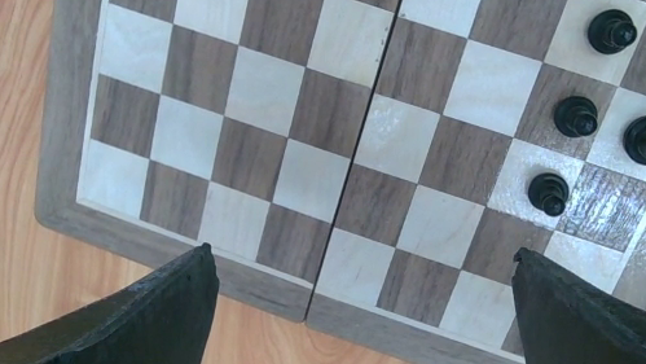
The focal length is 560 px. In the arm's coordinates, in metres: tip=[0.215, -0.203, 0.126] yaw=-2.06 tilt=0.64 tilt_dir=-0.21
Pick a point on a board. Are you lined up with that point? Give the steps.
Board: pixel (342, 52)
Spot straight below the gripper: (408, 177)
Offset right in the picture ≈ -0.028 m
Offset up in the picture ≈ 0.051 m
Picture right, in the arm's axes = (cos(yaw), sin(yaw)) = (cos(-2.06), sin(-2.06)) = (-0.470, -0.883)
Picture up, in the arm's axes = (-sin(yaw), cos(yaw)) = (0.883, -0.470)
Move = offset right × picture right + offset up × picture up = -0.028 × (-0.470, -0.883) + 0.051 × (0.883, -0.470) = (0.058, 0.001) m
Goal = tip + move = (0.215, -0.203) + (0.058, 0.001) = (0.273, -0.202) m
Distance to move = √(0.058² + 0.001²) = 0.058 m
Lined up (within 0.02 m)? 0.058 ≥ 0.02, so no
